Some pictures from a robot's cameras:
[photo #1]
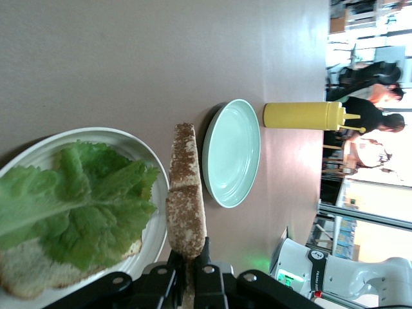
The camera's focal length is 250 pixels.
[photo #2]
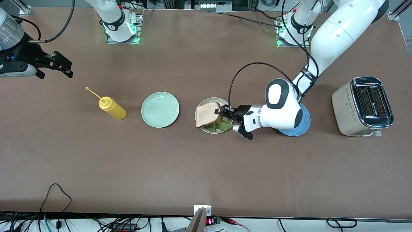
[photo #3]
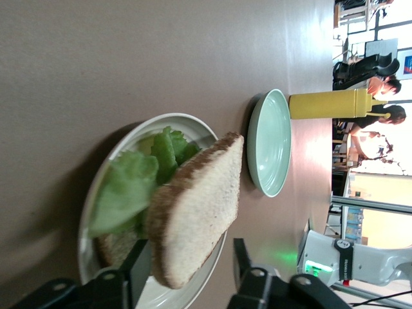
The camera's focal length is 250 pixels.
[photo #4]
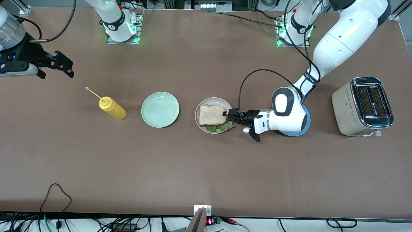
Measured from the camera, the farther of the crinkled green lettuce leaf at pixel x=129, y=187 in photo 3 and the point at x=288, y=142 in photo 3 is the point at x=288, y=142 in photo 3.
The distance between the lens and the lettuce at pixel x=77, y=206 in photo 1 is 21.5 centimetres.
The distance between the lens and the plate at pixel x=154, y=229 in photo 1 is 31.8 centimetres.
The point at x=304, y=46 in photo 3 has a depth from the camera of 74.4 centimetres.
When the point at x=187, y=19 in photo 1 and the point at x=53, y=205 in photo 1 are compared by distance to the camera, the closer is the point at x=53, y=205 in photo 1.
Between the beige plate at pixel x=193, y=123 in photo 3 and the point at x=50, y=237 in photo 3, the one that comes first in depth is the point at x=50, y=237 in photo 3.
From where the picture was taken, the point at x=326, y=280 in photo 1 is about 76.3 centimetres away.
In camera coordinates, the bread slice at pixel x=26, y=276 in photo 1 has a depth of 20.1 centimetres.
